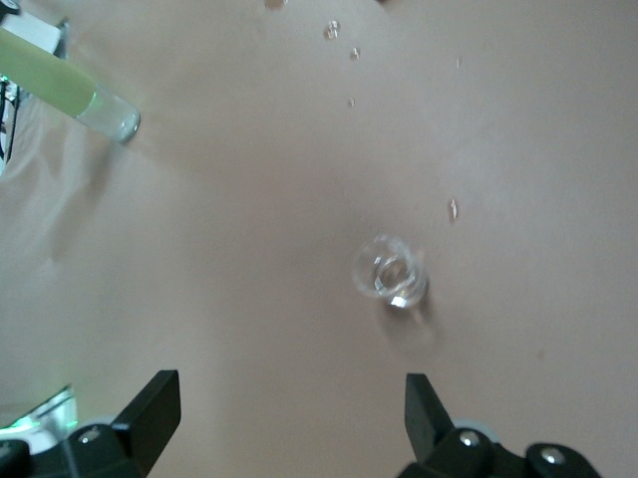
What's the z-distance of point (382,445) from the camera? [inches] 12.3 in.
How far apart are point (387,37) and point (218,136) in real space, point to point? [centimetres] 26.2 cm.
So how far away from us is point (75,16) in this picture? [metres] 1.037 m.
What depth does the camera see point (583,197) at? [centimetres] 29.7 cm.
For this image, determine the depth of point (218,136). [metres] 0.551 m.
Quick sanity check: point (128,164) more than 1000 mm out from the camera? No.
